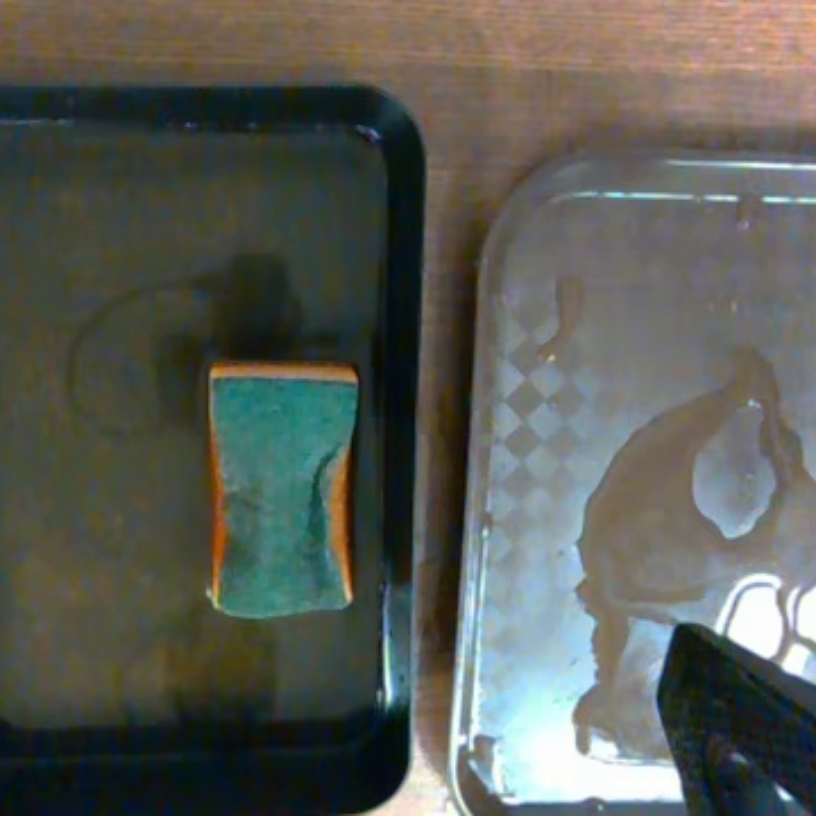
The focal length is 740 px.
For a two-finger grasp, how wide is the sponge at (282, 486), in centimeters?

About 5.5cm across.

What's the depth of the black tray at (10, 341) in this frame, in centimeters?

The depth is 28.8cm.

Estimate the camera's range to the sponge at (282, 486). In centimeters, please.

It's about 27.8cm away.

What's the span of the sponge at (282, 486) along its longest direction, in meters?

I'd say 0.099m.

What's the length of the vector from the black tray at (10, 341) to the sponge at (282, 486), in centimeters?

12.1cm or so.

